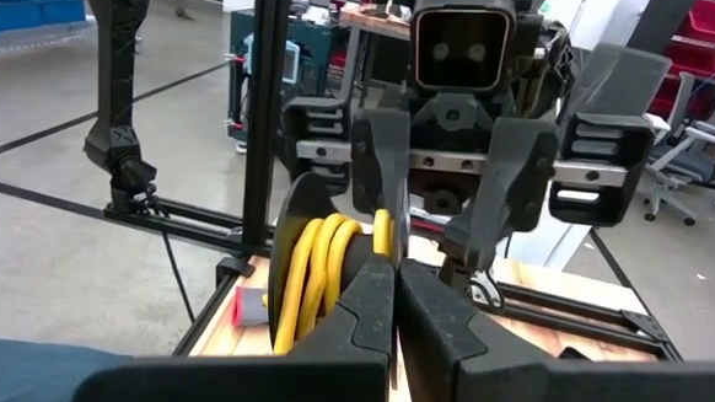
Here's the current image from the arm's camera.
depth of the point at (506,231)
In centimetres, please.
That's 17.7 centimetres.

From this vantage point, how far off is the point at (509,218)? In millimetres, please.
It's roughly 177 millimetres from the lens.

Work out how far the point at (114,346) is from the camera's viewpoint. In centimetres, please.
About 132.0 centimetres.

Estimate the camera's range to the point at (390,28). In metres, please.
About 2.162 metres.

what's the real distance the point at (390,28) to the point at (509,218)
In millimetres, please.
About 2199 millimetres apart.

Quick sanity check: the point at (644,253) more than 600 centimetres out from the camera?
no

